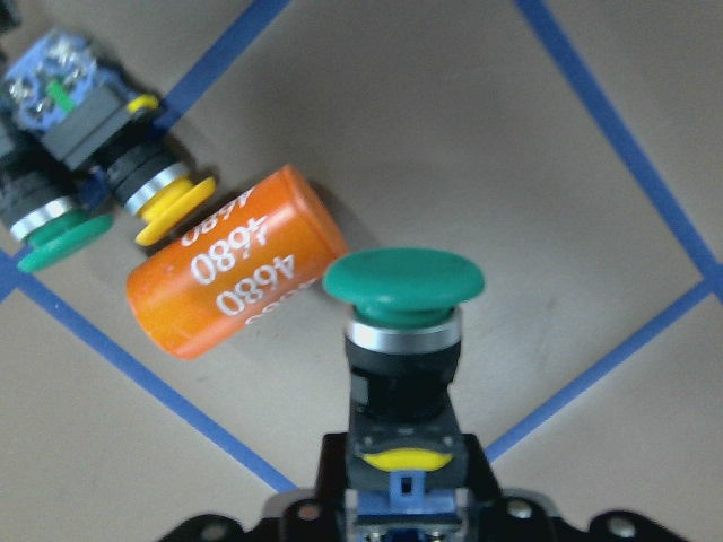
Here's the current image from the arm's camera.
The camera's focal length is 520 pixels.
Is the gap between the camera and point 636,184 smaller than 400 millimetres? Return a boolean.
True
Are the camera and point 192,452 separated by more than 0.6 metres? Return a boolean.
False
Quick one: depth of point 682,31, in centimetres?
22.2 centimetres
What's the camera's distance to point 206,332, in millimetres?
207 millimetres
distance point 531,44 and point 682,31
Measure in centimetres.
6.6 centimetres
